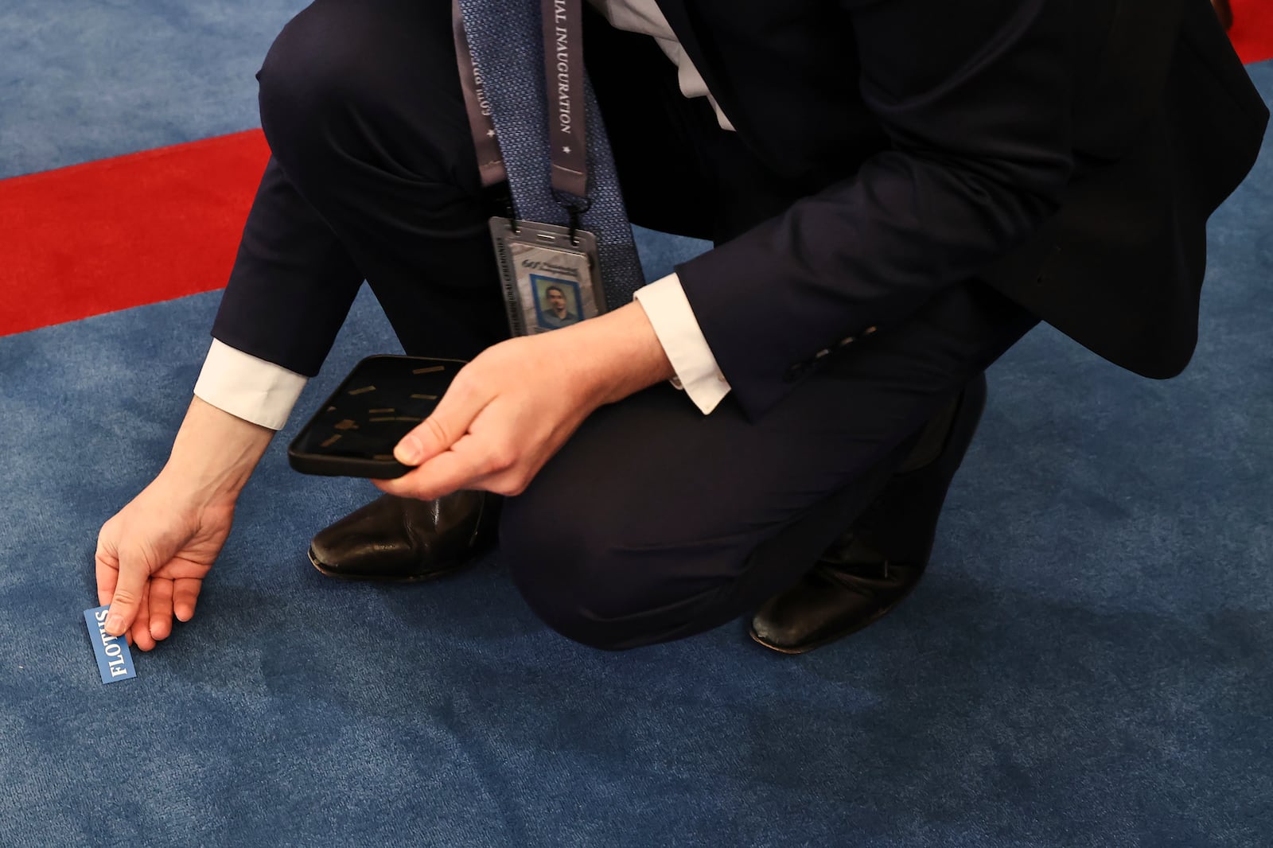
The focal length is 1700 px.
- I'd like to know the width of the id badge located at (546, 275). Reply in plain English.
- Side to side, the width of the id badge located at (546, 275) is about 8 centimetres.
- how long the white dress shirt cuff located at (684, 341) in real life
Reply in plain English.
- The length of the white dress shirt cuff located at (684, 341) is about 9 centimetres.
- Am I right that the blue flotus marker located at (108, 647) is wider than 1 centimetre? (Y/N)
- Y.
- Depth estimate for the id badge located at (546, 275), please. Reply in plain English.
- The id badge located at (546, 275) lies at roughly 121 centimetres from the camera.
